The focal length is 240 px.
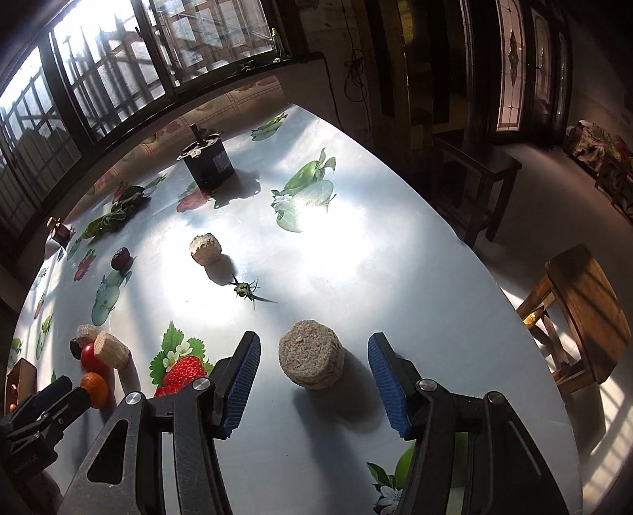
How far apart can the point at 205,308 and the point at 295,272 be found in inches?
2.99

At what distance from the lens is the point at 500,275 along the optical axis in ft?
2.768

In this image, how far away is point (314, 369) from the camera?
10.3cm

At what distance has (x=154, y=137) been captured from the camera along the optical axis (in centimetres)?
43.4

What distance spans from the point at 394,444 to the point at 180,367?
148 millimetres

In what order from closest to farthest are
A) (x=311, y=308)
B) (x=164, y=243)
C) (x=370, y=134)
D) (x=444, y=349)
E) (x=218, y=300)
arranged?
1. (x=444, y=349)
2. (x=311, y=308)
3. (x=218, y=300)
4. (x=164, y=243)
5. (x=370, y=134)

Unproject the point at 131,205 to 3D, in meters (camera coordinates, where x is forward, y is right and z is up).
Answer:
(0.327, -0.319, 0.121)

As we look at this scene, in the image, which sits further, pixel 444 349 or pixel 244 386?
pixel 444 349

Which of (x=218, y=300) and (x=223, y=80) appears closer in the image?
(x=218, y=300)

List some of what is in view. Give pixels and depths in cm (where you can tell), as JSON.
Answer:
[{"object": "round grainy puck", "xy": [311, 359], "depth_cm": 10.6}, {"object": "wooden stool", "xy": [586, 313]}]

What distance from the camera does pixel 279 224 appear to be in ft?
0.700

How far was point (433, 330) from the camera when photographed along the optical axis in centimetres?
11.2

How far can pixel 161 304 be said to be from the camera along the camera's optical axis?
189 mm

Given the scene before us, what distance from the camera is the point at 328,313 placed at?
150 millimetres

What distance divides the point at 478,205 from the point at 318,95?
94.4cm

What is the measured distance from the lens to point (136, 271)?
0.756 feet

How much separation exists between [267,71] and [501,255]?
55.79 inches

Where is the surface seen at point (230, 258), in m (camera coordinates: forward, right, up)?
(0.202, -0.071, 0.013)
